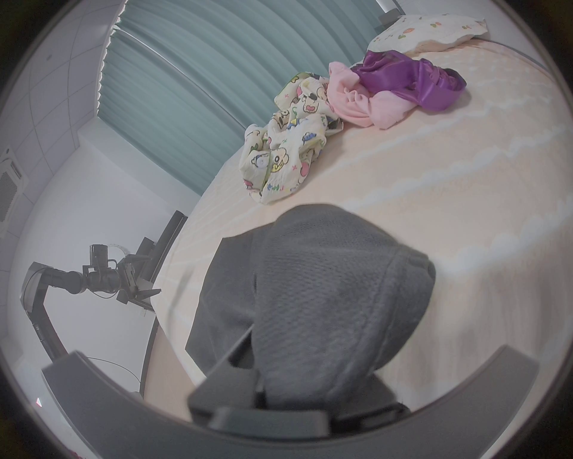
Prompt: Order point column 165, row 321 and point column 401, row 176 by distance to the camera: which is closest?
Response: Point column 401, row 176 sits closer.

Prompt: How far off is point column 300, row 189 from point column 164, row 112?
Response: About 230.1 cm, straight-line.

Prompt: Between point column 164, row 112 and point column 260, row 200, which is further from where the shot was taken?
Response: Point column 164, row 112 is further away.

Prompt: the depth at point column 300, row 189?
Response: Close to 23.0 cm.

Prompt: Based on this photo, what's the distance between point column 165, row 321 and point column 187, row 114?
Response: Looks like 203.2 cm.

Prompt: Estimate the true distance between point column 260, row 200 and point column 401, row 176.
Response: It's about 20.4 cm.

